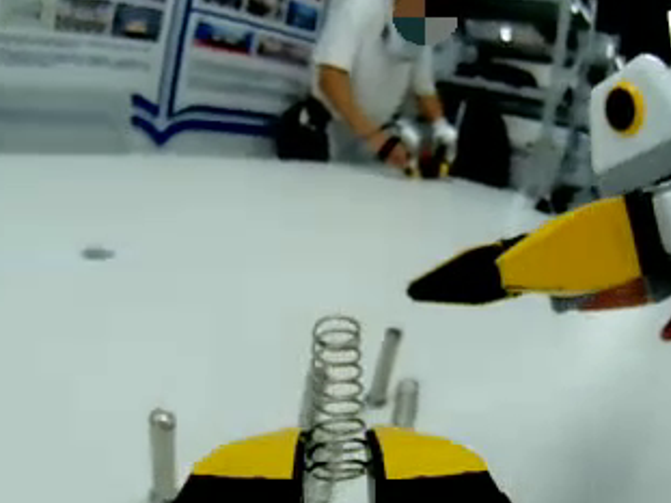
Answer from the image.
Say the depth of pixel (210, 16). (Unit: cm)
212
If you measured from the camera, would pixel (316, 175) or pixel (423, 48) be closer?
pixel (316, 175)
Estimate depth: pixel (65, 484). (Unit: cm)
18
